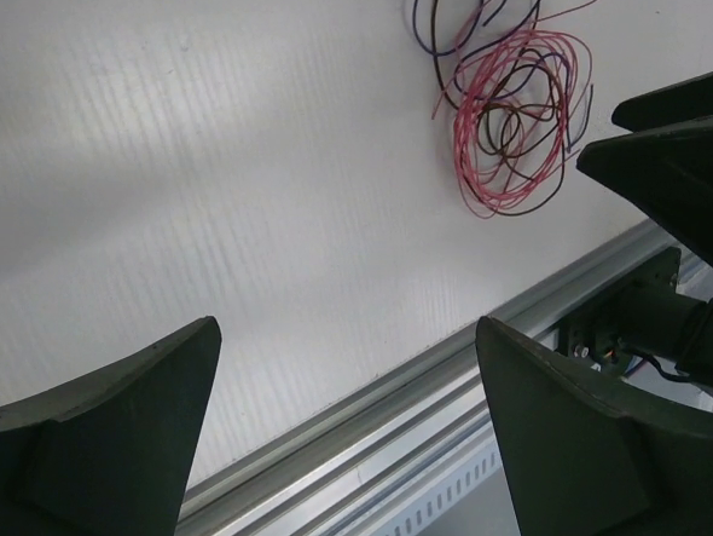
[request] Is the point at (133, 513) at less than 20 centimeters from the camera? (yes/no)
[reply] yes
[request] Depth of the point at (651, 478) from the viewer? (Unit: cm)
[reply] 6.4 centimeters
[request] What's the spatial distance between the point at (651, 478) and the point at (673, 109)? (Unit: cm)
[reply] 22.6 centimeters
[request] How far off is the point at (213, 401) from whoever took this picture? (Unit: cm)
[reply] 25.1 centimeters
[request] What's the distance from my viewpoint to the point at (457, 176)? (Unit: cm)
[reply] 29.9 centimeters
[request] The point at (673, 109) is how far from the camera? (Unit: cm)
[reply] 23.0 centimeters
